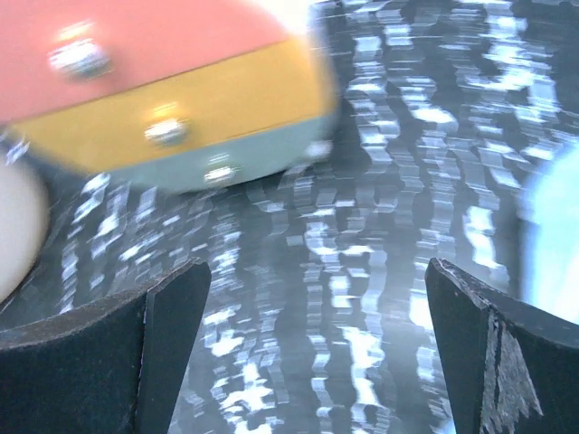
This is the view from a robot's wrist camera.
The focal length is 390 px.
**Planning a pinch grasp on the shiny round knob @ 80,61: how wide is it?**
roughly 2.7 cm

**What's the distance to the shiny round knob @ 80,61 from the camera position?**
Around 21.1 cm.

